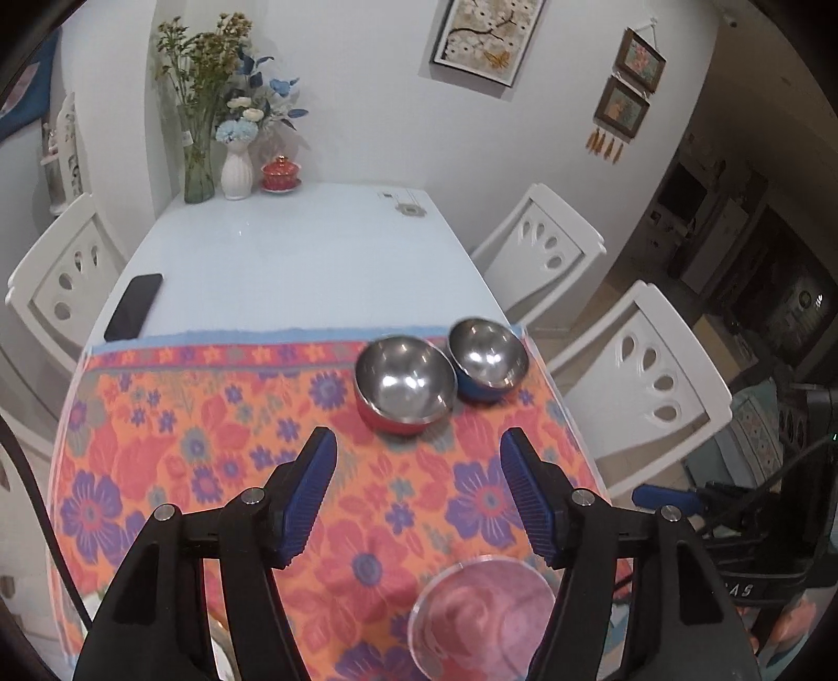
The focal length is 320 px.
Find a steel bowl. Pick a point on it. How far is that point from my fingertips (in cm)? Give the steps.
Where the fingertips would meet: at (414, 433), depth ≈ 13.1 cm
Steel bowl: at (406, 381), depth ≈ 40.4 cm
Forward = object depth - fingertip depth = 40.4 - 13.1 = 27.3 cm
Right of the fingertips ≈ -1.2 cm
Down from the fingertips ≈ 0.5 cm
Straight-line distance = sqrt(forward^2 + right^2 + down^2) = sqrt(27.3^2 + (-1.2)^2 + 0.5^2) = 27.3 cm
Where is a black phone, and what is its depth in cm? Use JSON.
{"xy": [144, 282], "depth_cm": 42.8}
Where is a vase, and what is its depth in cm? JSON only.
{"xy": [236, 173], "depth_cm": 63.4}
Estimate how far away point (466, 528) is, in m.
0.316
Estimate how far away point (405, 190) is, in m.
0.922
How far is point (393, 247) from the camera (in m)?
0.672
